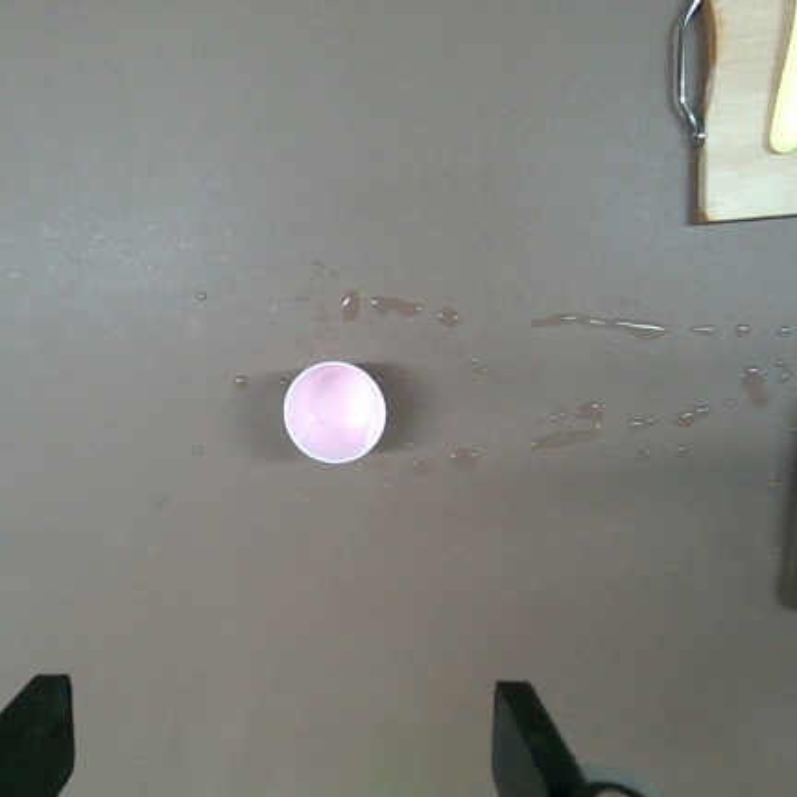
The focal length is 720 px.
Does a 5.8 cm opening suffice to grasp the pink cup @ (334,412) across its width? no
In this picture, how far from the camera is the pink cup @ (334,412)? 56 cm
